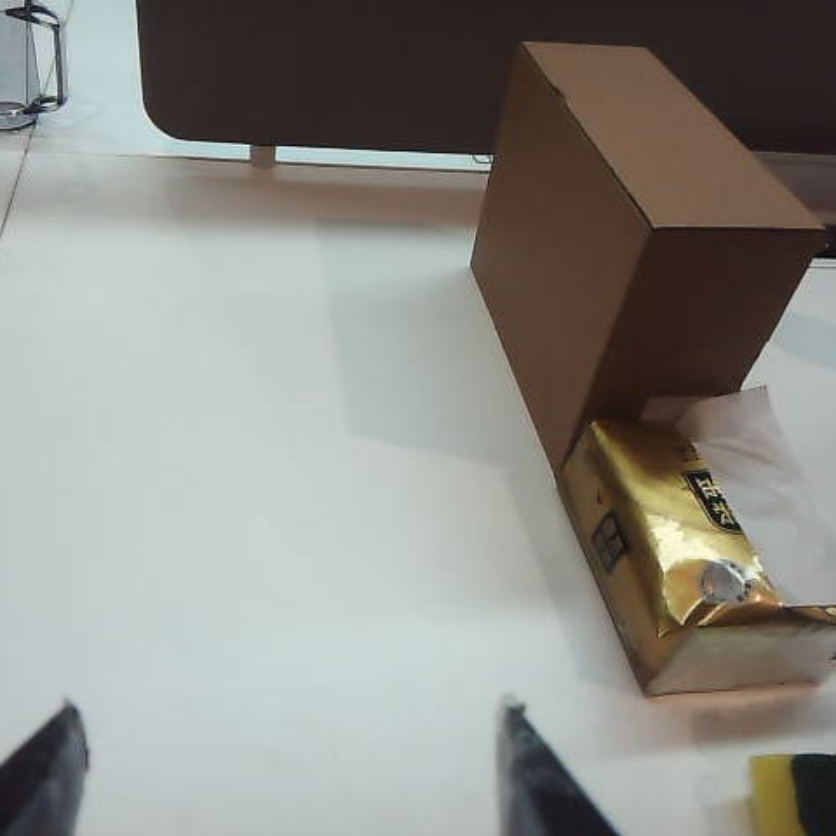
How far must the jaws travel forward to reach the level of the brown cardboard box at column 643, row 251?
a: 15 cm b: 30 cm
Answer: b
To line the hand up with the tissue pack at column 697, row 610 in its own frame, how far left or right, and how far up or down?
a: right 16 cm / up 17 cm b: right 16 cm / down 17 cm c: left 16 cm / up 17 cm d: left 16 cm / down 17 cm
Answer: b
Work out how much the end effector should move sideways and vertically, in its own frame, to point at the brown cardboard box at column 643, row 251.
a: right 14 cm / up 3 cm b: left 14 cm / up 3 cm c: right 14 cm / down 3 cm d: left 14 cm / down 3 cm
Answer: c
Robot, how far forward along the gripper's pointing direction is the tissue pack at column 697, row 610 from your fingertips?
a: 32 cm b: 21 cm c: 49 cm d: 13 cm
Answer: b
